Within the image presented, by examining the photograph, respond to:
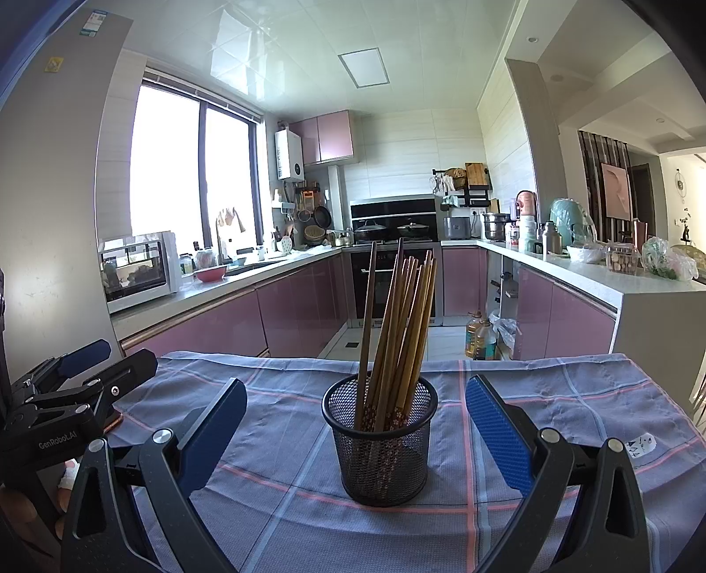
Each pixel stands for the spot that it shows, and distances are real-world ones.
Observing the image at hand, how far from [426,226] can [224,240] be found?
73.18 inches

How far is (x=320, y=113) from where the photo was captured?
238.1 centimetres

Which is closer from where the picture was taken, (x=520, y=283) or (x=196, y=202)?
(x=520, y=283)

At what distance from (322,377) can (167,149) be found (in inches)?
71.68

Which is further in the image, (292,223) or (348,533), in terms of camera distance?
(292,223)

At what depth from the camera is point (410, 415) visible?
20.9cm

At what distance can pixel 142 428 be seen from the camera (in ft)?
0.905

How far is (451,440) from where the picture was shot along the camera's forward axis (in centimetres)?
25.3

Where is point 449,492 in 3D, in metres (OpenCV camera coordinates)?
(0.086, 0.169, 0.190)

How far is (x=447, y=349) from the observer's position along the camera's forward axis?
2.043 meters

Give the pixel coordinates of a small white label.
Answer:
(642,445)

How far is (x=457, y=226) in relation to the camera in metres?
2.330

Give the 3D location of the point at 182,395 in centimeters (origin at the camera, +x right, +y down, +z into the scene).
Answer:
(-28.9, 15.2, 37.0)

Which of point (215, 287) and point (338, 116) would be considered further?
point (338, 116)

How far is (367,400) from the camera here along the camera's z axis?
0.228m

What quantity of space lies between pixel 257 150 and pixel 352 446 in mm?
2754

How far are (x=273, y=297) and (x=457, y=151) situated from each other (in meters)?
2.524

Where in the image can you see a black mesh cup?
(382, 450)

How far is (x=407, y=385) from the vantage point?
0.211 metres

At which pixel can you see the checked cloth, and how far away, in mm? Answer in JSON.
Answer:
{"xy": [552, 397], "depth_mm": 271}
